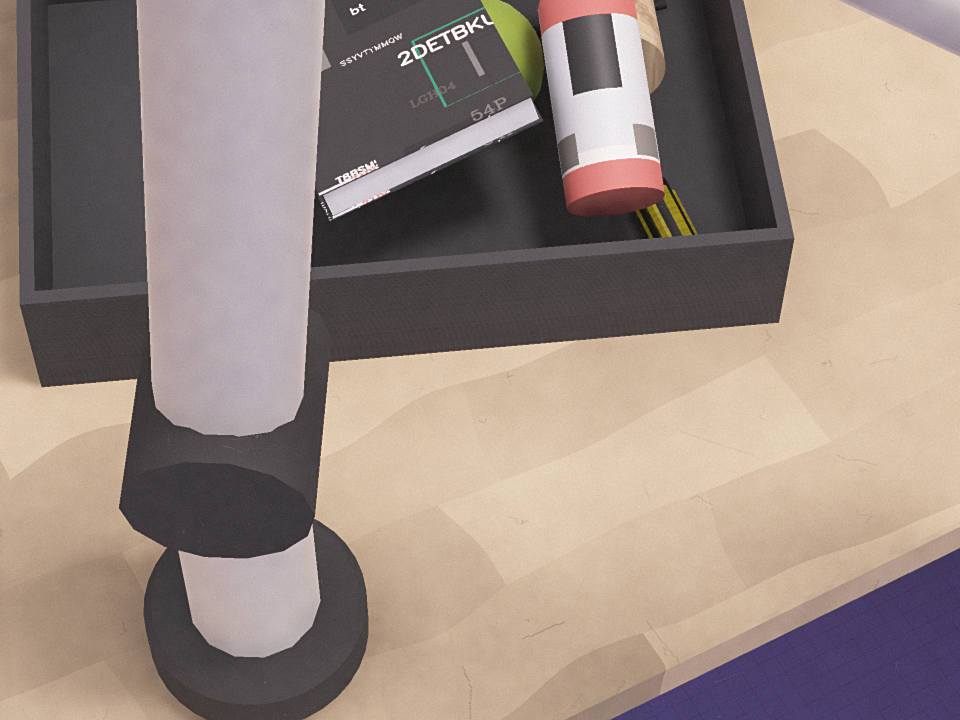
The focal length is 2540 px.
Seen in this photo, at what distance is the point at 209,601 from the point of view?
113.4 cm

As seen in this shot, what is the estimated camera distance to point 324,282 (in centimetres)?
124.1

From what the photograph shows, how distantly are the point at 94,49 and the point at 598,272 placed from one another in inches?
13.26

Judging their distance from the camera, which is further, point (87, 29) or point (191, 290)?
point (87, 29)

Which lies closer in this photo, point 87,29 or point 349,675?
point 349,675

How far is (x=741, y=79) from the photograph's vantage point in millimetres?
1321

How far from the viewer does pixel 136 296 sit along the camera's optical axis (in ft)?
4.048

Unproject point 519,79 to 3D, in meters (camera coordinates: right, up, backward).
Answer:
(0.019, 0.138, -1.253)

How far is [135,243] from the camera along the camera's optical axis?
4.387 ft

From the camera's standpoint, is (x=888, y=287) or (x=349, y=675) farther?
(x=888, y=287)

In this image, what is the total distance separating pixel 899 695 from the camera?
7.271 ft

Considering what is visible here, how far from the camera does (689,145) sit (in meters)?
1.374

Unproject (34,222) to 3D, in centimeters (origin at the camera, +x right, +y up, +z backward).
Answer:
(-22.1, 6.8, -126.0)

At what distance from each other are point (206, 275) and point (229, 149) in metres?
0.076

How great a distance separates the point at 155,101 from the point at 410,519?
443mm

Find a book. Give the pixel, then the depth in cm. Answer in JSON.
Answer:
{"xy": [410, 95], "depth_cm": 126.9}

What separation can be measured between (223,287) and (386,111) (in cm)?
36.5

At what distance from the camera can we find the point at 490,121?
1.248 metres
